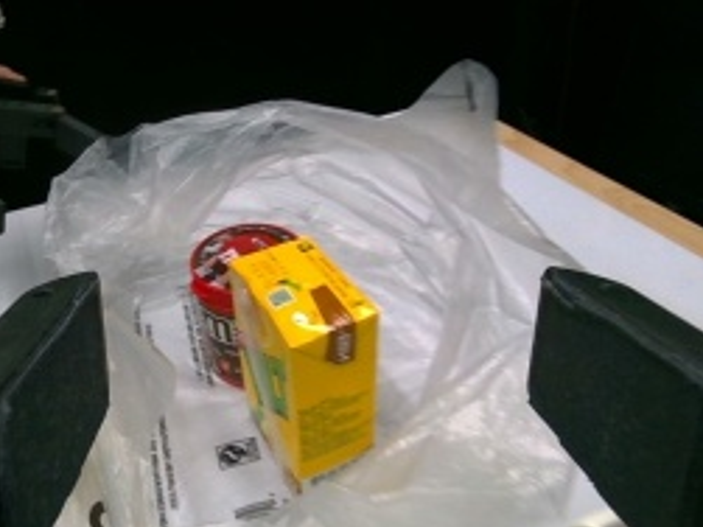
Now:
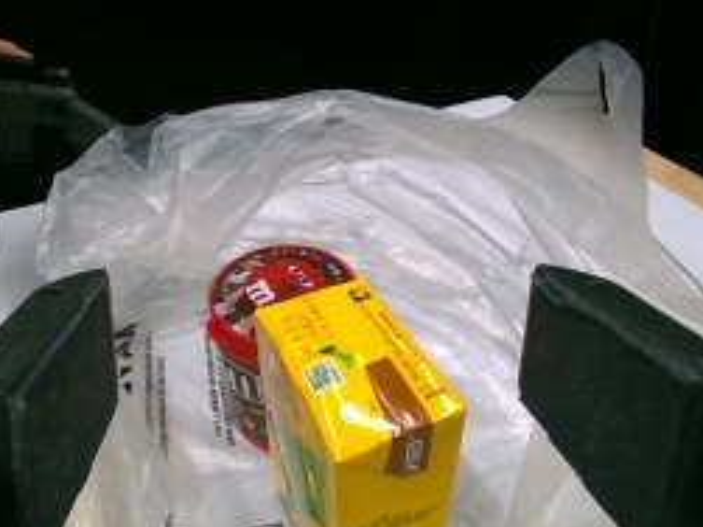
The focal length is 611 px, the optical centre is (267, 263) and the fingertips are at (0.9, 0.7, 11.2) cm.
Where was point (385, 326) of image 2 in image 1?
[323, 266]
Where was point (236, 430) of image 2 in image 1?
[214, 374]
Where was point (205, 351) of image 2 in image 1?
[185, 318]
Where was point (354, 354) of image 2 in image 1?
[301, 283]
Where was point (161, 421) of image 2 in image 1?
[151, 371]
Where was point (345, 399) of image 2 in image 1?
[296, 310]
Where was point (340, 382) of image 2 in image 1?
[292, 301]
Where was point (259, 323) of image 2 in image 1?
[232, 272]
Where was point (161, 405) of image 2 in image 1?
[150, 359]
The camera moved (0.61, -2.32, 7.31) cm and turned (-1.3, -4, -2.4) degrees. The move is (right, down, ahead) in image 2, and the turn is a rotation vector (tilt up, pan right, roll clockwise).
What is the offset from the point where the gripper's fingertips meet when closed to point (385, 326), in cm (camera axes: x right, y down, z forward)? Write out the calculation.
Same point in image 1: (323, 266)
Lens distortion: small
Without the rotation = (323, 266) rotated by (1.3, 4, 2.4) degrees = (366, 255)
Parallax in y = 255 - 326 = -71 px
Pixels from centre = 255 - 263 = -8 px
Depth = (focal length * move down - pixels from centre * move ahead) / parallax = (611 * (-2.32) - (-8) * 7.31) / (-71) = (-1417.52 - (-58.48)) / (-71) = -1359.04 / (-71) = 19.1 cm
Right of the camera = (x - centre x) * depth / focal length = (385 - 267) * 19.1 / 611 = 3.7 cm
Down from the camera = (y - centre y) * depth / focal length = (326 - 263) * 19.1 / 611 = 2.0 cm
From the fingertips = (right, down, depth) - fingertips = (3.7, 2.0, 19.1) - (0.9, 0.7, 11.2) = (2.8, 1.3, 7.9) cm
Between the fingers? no
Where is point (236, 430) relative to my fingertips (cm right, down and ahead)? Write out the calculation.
Same point in image 1: (214, 374)
Lens distortion: small
Without the rotation = (214, 374) rotated by (1.3, 4, 2.4) degrees = (253, 358)
Parallax in y = 358 - 430 = -72 px
Pixels from centre = 358 - 263 = 95 px
Depth = (focal length * move down - pixels from centre * move ahead) / parallax = (611 * (-2.32) - 95 * 7.31) / (-72) = (-1417.52 - 694.45) / (-72) = -2111.97 / (-72) = 29.3 cm
Right of the camera = (x - centre x) * depth / focal length = (236 - 267) * 29.3 / 611 = -1.5 cm
Down from the camera = (y - centre y) * depth / focal length = (430 - 263) * 29.3 / 611 = 8.0 cm
From the fingertips = (right, down, depth) - fingertips = (-1.5, 8.0, 29.3) - (0.9, 0.7, 11.2) = (-2.4, 7.3, 18.1) cm
Between the fingers? no
